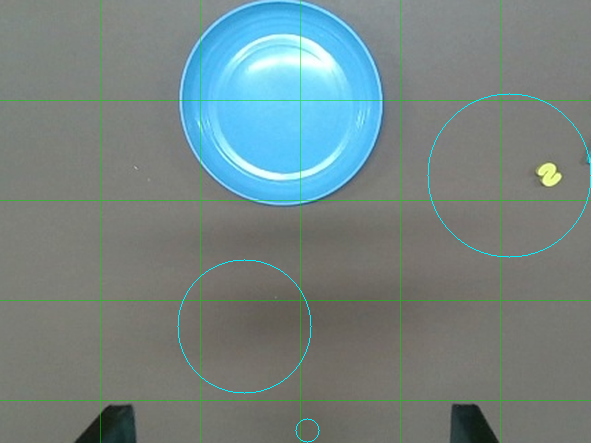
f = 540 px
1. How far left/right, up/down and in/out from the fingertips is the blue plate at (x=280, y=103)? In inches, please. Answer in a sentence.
Shift 1.5 inches to the left, 5.6 inches up and 15.3 inches forward.
